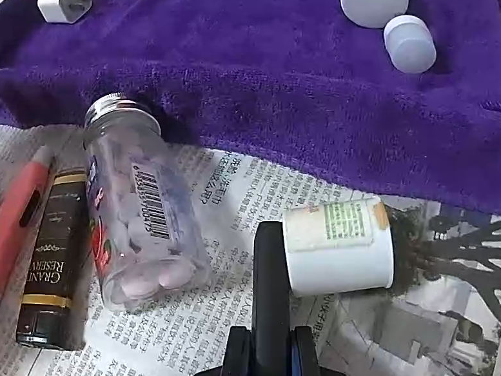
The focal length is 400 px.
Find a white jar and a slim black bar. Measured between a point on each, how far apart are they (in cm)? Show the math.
White jar: pixel (340, 248), depth ~ 11.8 cm
Slim black bar: pixel (267, 290), depth ~ 11.6 cm
Difference in the image plane ~ 2.5 cm
Depth difference = 11.8 - 11.6 = 0.2 cm
Straight-line distance = sqrt(difference in the image plane**2 + depth difference**2) = sqrt(2.5**2 + 0.2**2) = 2.5 cm
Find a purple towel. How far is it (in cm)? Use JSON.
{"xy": [262, 58], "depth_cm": 18.4}
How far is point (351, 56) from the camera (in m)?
0.178
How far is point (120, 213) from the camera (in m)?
0.114
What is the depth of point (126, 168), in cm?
12.5
